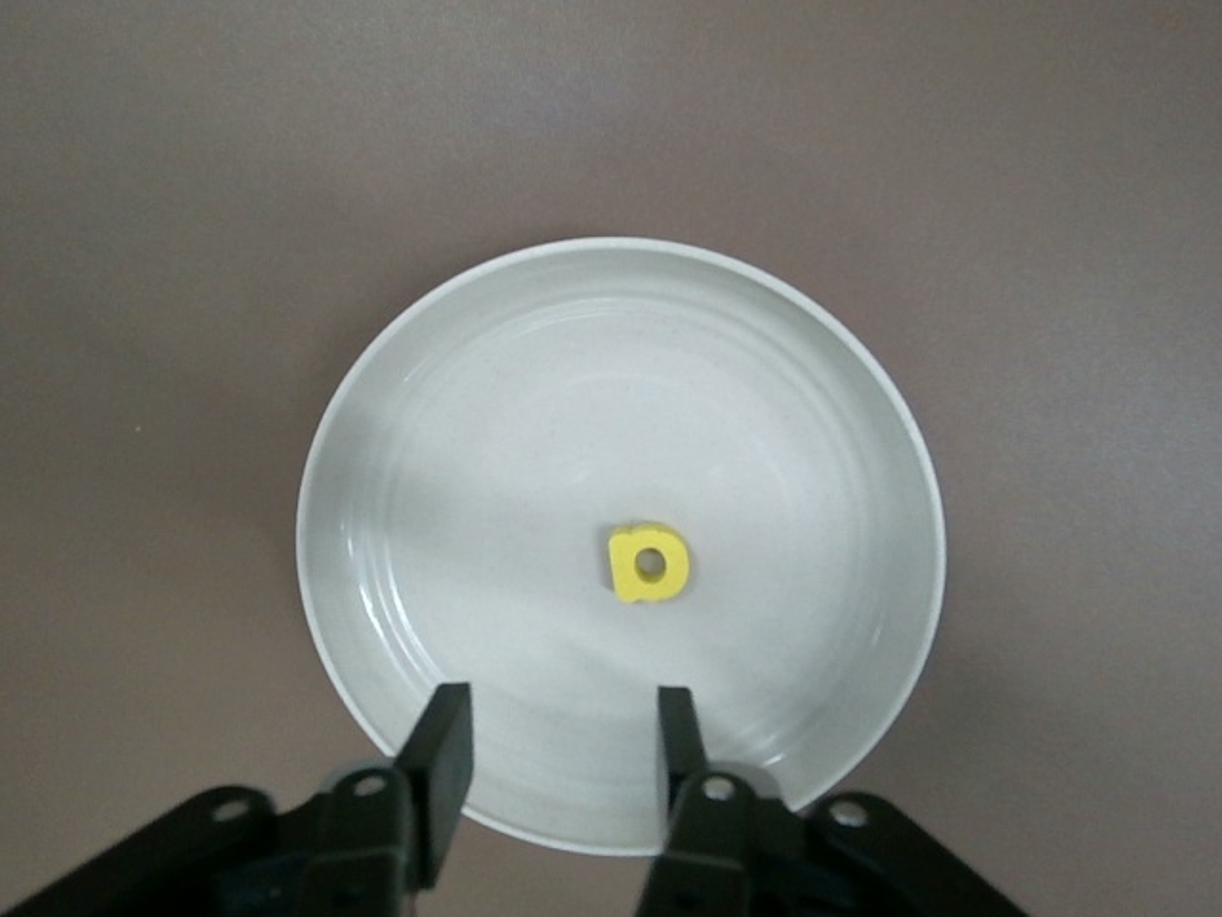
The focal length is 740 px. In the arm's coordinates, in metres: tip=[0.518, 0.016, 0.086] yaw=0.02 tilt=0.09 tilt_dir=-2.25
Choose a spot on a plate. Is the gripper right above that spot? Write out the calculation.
Plate: pixel (583, 390)
Going straight down, the gripper lands at: (596, 591)
Error right in the image ~ -0.003 m
Error up in the image ~ 0.067 m
Image right, in the arm's axes = (cos(yaw), sin(yaw)) = (cos(0.02), sin(0.02)) = (1.000, 0.020)
Image up, in the arm's axes = (-sin(yaw), cos(yaw)) = (-0.020, 1.000)
Move = error right * image right + error up * image up = -0.003 * (1.000, 0.020) + 0.067 * (-0.020, 1.000) = (-0.004, 0.067) m
Goal = tip + move = (0.518, 0.016) + (-0.004, 0.067) = (0.514, 0.083) m
Distance to move = sqrt((-0.004)**2 + 0.067**2) = 0.067 m
Lined up (within 0.02 m)? 0.067 >= 0.02, so no
